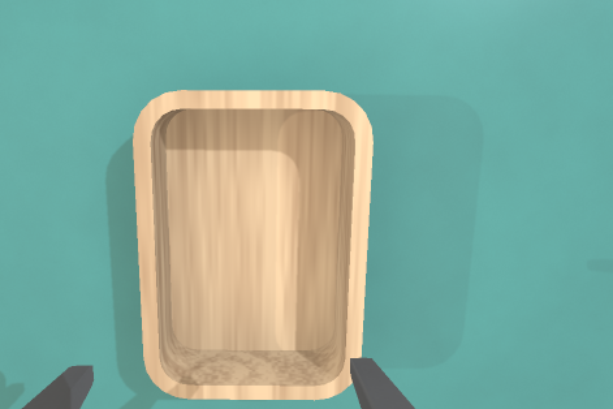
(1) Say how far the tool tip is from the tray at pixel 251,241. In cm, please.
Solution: 10.9
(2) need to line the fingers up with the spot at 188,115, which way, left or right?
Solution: left
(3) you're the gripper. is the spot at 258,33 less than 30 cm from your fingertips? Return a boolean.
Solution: true
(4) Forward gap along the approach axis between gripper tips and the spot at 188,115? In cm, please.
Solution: 10.7
